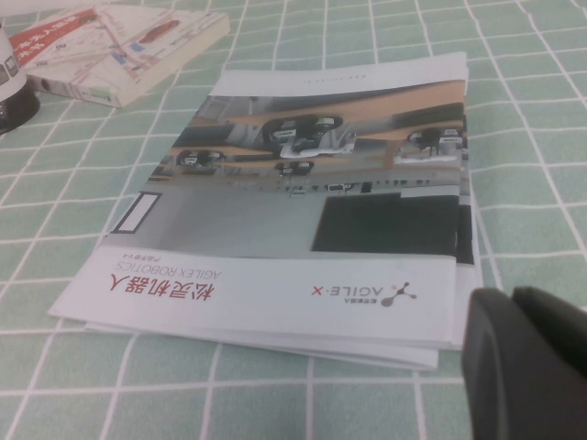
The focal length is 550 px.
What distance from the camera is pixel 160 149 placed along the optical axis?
430mm

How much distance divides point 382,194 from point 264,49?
0.28 m

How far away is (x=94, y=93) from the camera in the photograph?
19.55 inches

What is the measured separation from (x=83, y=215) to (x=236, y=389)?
0.601 ft

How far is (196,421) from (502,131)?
276mm

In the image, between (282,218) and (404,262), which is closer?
(404,262)

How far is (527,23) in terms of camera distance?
1.641 ft

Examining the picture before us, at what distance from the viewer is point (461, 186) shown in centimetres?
31.5

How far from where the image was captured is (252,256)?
304 mm

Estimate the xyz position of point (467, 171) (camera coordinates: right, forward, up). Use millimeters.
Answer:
(108, 331, 32)

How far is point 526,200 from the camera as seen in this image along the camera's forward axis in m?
0.32

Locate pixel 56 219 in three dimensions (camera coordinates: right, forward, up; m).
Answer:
(-0.154, 0.375, 0.005)

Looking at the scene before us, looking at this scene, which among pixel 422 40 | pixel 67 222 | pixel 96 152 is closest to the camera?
pixel 67 222

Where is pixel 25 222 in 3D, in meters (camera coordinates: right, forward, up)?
(-0.176, 0.376, 0.003)

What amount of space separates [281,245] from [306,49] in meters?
0.29

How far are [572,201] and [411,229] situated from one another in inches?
3.99

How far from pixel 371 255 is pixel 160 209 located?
0.14 meters

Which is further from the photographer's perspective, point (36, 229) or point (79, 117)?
point (79, 117)

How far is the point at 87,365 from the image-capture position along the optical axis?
10.86 inches

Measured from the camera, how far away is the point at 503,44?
47.9 cm

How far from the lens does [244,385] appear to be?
10.12 inches

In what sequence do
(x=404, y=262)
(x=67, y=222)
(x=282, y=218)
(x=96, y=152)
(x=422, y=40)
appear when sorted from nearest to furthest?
(x=404, y=262) → (x=282, y=218) → (x=67, y=222) → (x=96, y=152) → (x=422, y=40)

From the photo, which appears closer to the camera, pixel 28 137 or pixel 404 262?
pixel 404 262
